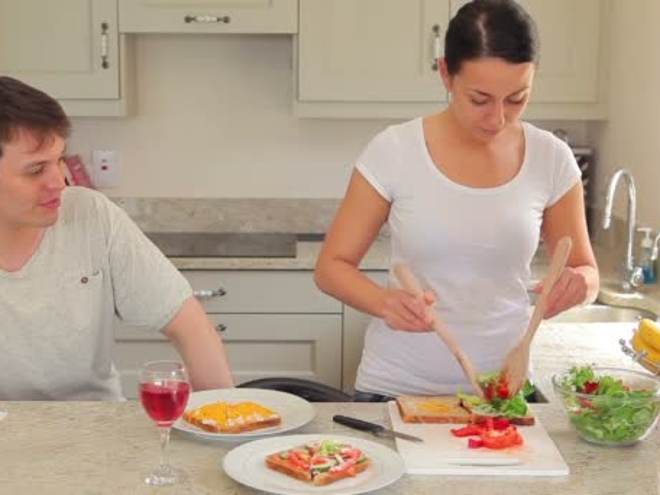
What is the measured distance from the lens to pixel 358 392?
7.33 feet

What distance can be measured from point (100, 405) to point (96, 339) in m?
0.26

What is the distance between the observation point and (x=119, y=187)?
163 inches

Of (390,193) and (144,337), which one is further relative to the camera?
(144,337)

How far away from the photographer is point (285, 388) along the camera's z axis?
7.93 feet

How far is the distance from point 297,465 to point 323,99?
91.9 inches

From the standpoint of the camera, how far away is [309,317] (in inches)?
143

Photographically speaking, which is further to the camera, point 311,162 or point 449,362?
point 311,162

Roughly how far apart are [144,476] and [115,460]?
0.08 m

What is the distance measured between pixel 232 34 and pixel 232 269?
32.7 inches

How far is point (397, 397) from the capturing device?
209cm

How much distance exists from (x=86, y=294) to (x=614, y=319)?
1707 millimetres

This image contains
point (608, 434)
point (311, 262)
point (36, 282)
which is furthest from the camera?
point (311, 262)

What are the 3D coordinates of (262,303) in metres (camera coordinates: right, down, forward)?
(-0.21, 0.17, 3.63)

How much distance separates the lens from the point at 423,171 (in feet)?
6.99

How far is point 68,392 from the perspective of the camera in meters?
2.13

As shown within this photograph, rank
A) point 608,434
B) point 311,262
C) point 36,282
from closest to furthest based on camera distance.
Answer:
point 608,434 < point 36,282 < point 311,262

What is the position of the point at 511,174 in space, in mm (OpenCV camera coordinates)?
(332, -134, 2164)

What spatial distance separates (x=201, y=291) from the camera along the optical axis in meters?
3.60

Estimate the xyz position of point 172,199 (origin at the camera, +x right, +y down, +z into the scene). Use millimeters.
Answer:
(-552, -171, 4123)

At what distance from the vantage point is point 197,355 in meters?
2.13

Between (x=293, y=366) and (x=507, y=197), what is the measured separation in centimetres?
168

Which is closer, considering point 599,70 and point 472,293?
point 472,293
